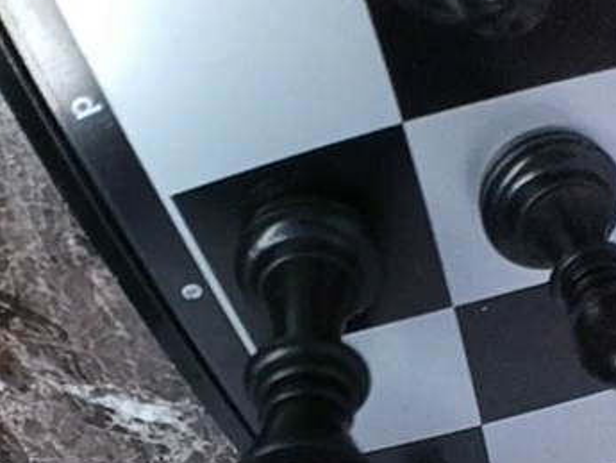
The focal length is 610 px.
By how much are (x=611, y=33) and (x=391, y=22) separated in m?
0.03

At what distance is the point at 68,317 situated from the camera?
11.5cm

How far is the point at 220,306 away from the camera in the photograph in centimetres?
9.1

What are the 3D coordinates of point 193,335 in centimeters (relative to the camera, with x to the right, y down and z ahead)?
(-1.8, 1.6, 9.5)

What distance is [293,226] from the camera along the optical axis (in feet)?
0.24

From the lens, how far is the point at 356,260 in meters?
0.07

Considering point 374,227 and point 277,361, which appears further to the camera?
point 374,227

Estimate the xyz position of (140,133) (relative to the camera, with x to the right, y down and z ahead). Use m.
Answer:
(-0.021, -0.012, 0.074)

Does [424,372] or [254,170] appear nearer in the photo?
[254,170]

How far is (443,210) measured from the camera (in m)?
0.08

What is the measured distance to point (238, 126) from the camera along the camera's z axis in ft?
0.24

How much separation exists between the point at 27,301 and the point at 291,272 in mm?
67

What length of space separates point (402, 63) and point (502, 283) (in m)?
0.04

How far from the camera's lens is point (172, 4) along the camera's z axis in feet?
0.21

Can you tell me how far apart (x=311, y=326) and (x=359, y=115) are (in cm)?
2.6

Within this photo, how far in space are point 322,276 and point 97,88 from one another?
0.04 m

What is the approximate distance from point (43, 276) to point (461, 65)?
0.08 metres

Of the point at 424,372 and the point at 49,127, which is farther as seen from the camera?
the point at 424,372

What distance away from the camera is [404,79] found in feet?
0.23

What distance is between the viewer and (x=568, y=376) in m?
0.10

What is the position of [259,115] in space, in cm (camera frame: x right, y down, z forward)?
(-0.6, -1.4, 7.3)
